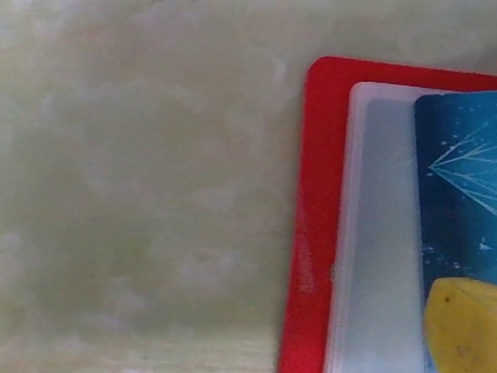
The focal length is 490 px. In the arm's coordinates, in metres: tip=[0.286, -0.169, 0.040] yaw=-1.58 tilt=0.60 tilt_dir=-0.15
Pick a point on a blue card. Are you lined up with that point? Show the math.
Blue card: at (492, 148)
Spot straight below the gripper: (172, 246)
Error right in the picture ~ 0.075 m
Error up in the picture ~ 0.026 m
Picture right, in the arm's axes = (cos(yaw), sin(yaw)) = (cos(-1.58), sin(-1.58)) = (-0.009, -1.000)
Picture up, in the arm's axes = (-sin(yaw), cos(yaw)) = (1.000, -0.009)
Move = error right * picture right + error up * picture up = 0.075 * (-0.009, -1.000) + 0.026 * (1.000, -0.009) = (0.025, -0.075) m
Goal = tip + move = (0.286, -0.169) + (0.025, -0.075) = (0.311, -0.244) m
Distance to move = sqrt(0.025**2 + (-0.075)**2) = 0.079 m
Lined up (within 0.02 m)? 0.079 >= 0.02, so no
